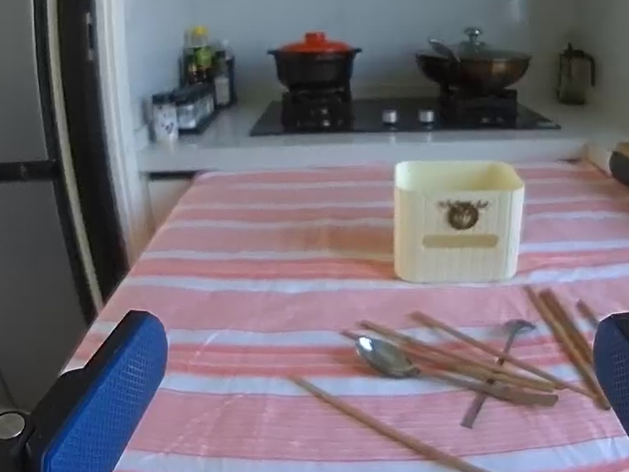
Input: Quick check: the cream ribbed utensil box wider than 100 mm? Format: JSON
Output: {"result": true}
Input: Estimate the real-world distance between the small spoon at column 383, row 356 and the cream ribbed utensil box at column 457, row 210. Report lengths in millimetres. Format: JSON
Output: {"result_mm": 209}
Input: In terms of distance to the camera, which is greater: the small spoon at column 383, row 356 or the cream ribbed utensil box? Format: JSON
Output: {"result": "cream ribbed utensil box"}
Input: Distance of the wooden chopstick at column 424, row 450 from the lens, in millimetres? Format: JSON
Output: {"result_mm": 374}
